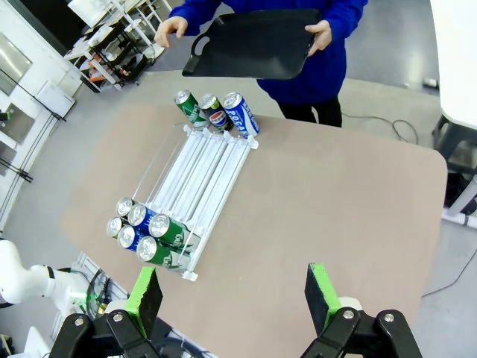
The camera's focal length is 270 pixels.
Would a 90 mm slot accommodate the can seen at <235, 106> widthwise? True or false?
true
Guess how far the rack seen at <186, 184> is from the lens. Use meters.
0.725 m
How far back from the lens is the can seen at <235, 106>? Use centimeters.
61.5 cm
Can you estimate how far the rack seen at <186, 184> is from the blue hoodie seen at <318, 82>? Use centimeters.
55.5 cm
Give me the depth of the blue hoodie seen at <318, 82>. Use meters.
0.855 m
